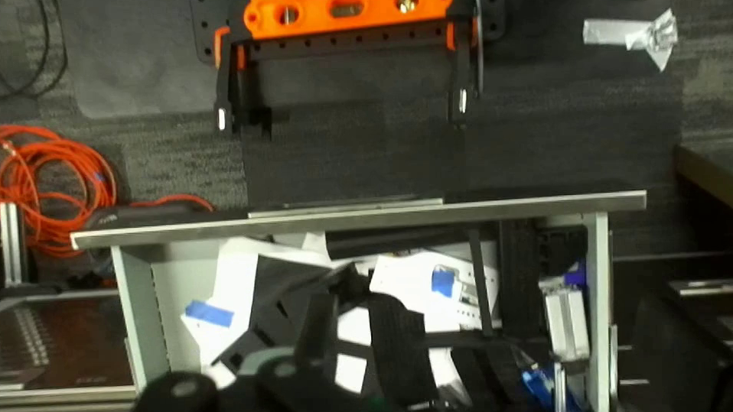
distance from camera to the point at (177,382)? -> Looks like 4.2 inches.
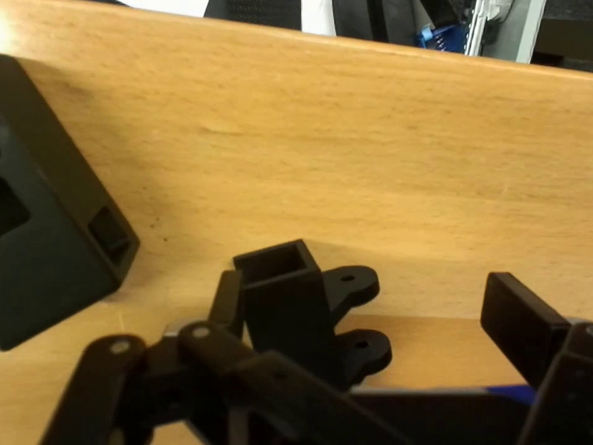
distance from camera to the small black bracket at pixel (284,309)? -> Looks like 6.5 inches.
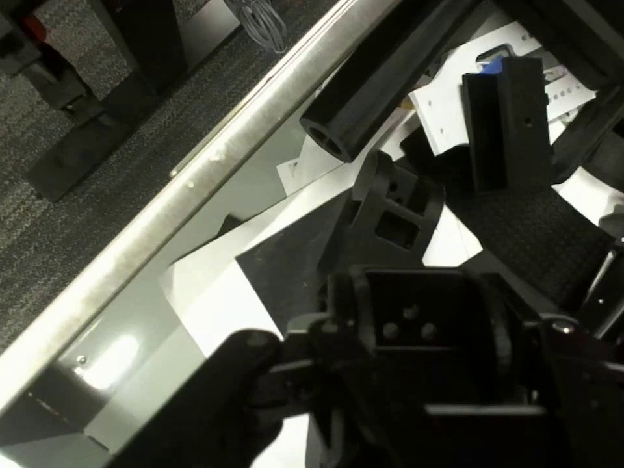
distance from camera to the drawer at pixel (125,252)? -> Looks like 8.3 inches.
